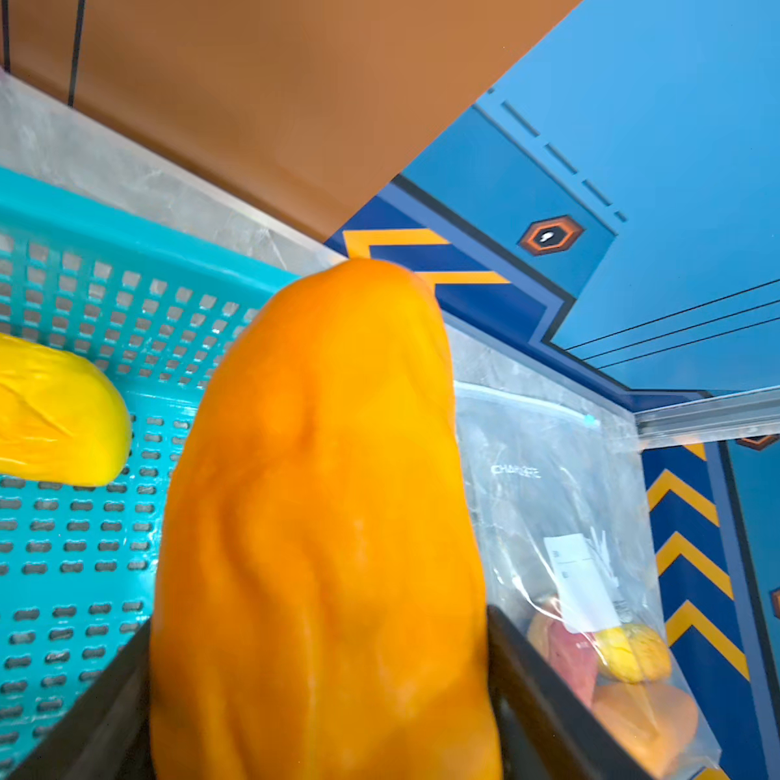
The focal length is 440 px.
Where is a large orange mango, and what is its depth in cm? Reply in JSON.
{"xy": [319, 615], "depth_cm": 6.9}
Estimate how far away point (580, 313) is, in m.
0.451
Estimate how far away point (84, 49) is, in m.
0.255
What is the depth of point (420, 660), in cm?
7.0
